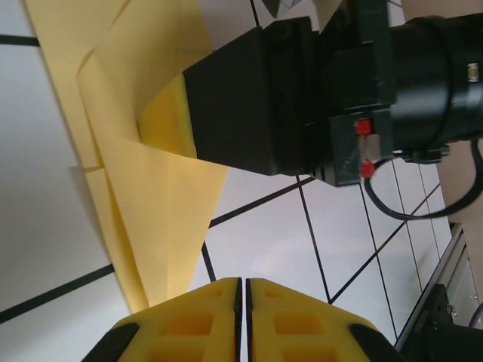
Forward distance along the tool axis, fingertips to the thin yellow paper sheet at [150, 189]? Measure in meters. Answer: Close to 0.06 meters.
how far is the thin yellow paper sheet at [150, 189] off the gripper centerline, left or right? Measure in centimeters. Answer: About 5 centimeters to the left.
